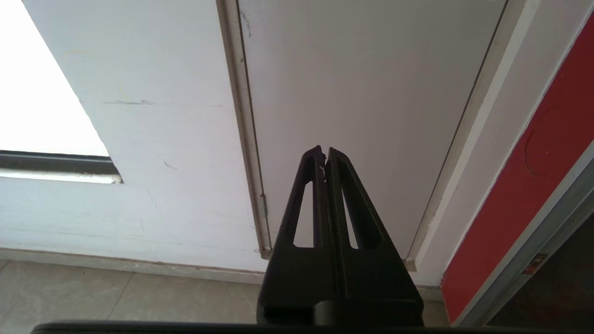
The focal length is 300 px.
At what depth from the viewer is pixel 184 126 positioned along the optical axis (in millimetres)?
769

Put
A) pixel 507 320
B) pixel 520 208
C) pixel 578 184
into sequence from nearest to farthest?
pixel 578 184 → pixel 520 208 → pixel 507 320

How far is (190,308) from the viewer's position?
46.15 inches

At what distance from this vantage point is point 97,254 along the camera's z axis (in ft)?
4.134

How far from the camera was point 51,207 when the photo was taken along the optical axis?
3.508ft

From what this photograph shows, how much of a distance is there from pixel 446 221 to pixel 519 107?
381 millimetres

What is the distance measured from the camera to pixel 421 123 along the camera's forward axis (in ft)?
2.381

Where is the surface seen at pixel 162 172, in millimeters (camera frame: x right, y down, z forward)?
(-393, 11, 886)

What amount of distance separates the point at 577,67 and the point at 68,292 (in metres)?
1.720

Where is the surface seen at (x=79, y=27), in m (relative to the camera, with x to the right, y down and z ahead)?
(-0.454, -0.294, 0.630)

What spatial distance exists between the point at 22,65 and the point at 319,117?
0.776 m

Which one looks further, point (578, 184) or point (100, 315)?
point (100, 315)

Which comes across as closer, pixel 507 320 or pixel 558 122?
pixel 558 122

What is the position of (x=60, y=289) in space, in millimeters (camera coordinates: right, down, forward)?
(-972, 495, 1236)

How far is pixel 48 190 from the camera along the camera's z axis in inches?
39.74

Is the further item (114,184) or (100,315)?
(100,315)

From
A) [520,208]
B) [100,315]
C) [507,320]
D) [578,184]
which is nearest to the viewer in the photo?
[578,184]

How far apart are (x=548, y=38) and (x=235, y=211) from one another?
86.2 centimetres

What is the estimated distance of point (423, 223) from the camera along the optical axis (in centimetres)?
95.3

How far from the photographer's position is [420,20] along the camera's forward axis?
584 mm

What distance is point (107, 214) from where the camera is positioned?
1057 mm

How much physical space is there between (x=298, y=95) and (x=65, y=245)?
1.197 m

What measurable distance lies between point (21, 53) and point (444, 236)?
125.3 cm
